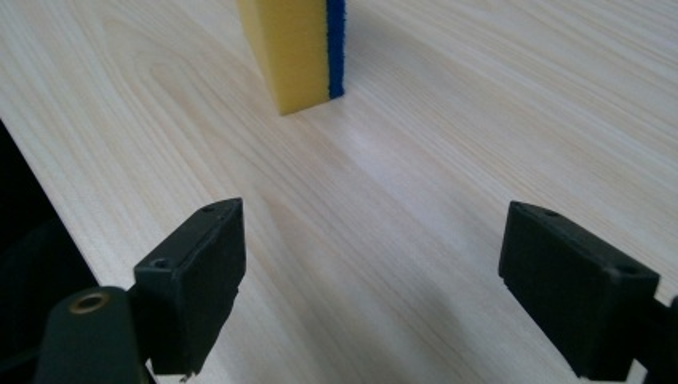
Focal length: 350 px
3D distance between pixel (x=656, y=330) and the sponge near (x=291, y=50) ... 13 cm
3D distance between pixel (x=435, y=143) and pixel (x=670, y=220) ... 10 cm
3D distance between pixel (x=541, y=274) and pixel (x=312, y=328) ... 8 cm
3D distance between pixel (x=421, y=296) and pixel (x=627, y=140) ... 12 cm
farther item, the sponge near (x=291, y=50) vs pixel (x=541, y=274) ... the sponge near (x=291, y=50)
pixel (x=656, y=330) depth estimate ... 6 cm
